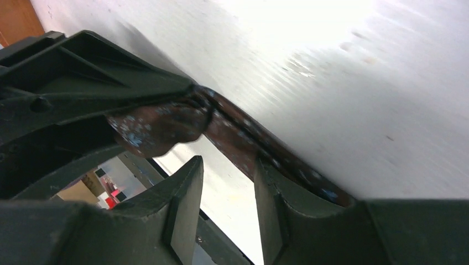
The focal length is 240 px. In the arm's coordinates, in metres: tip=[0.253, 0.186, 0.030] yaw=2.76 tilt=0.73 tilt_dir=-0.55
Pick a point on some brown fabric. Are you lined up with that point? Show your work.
Brown fabric: pixel (154, 127)
Where the gripper would land if lowered straight down: (240, 150)
Gap right in the image ≈ -0.041 m
Gap up in the image ≈ 0.018 m
Image right, in the arm's axes = (cos(yaw), sin(yaw)) = (cos(2.76), sin(2.76)) = (-0.928, 0.372)
Image up, in the arm's axes = (-sin(yaw), cos(yaw)) = (-0.372, -0.928)
Move = gap right * image right + gap up * image up = -0.041 * (-0.928, 0.372) + 0.018 * (-0.372, -0.928) = (0.031, -0.032) m
Target = tip + move = (0.253, 0.186) + (0.031, -0.032) = (0.284, 0.154) m
Distance to move = sqrt(0.031^2 + (-0.032)^2) = 0.045 m
Lined up (within 0.02 m)? 0.045 >= 0.02, so no
